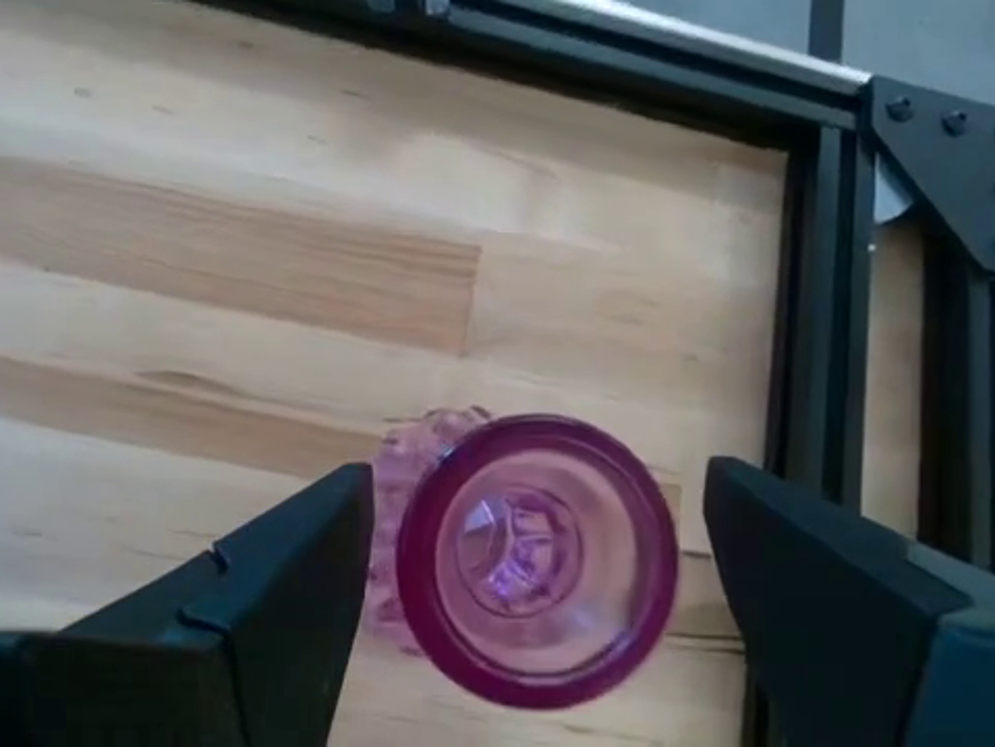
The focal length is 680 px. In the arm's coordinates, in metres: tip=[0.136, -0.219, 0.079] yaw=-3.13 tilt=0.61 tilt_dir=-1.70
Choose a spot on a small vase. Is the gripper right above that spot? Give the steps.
Small vase: pixel (531, 561)
Where the gripper would land: (541, 490)
Gap right in the picture: about -0.004 m
Gap up in the picture: about -0.011 m
Picture right, in the arm's axes = (cos(yaw), sin(yaw)) = (cos(-3.13), sin(-3.13)) = (-1.000, -0.012)
Picture up, in the arm's axes = (-sin(yaw), cos(yaw)) = (0.012, -1.000)
Move = gap right * picture right + gap up * picture up = -0.004 * (-1.000, -0.012) + (-0.011) * (0.012, -1.000) = (0.004, 0.011) m
Goal = tip + move = (0.136, -0.219) + (0.004, 0.011) = (0.140, -0.208) m
Length of the move = sqrt(0.004^2 + 0.011^2) = 0.012 m
Lined up (within 0.02 m)? 0.012 < 0.02, so yes
